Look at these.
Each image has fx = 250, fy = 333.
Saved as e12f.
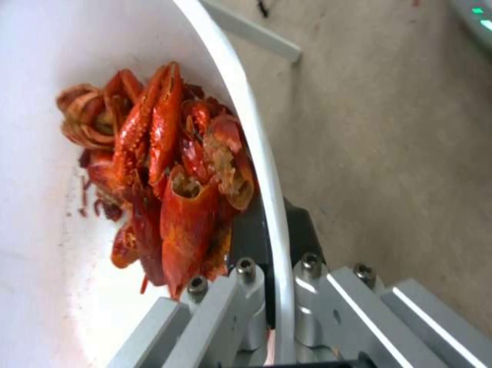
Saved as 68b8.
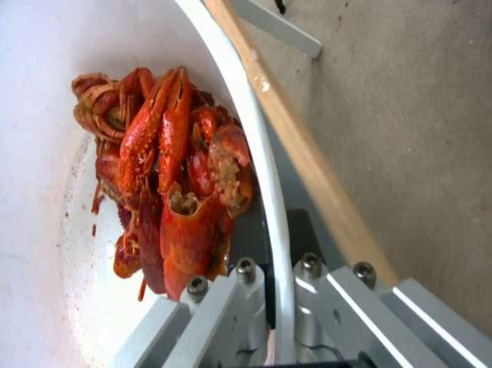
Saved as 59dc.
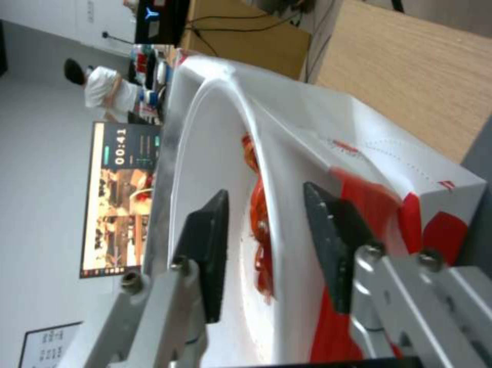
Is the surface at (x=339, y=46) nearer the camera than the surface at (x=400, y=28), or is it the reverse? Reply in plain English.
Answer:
I'd say the surface at (x=400, y=28).
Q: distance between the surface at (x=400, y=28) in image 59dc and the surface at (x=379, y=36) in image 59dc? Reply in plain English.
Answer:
Around 3.2 cm.
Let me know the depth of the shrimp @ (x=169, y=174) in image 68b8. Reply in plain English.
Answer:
Roughly 15.0 cm from the viewpoint.
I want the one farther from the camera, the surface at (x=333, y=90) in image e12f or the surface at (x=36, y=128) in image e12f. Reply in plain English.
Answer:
That would be the surface at (x=333, y=90) in image e12f.
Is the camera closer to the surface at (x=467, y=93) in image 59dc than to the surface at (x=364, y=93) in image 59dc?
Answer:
yes
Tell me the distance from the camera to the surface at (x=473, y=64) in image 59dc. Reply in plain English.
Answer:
Maybe 28.9 cm.
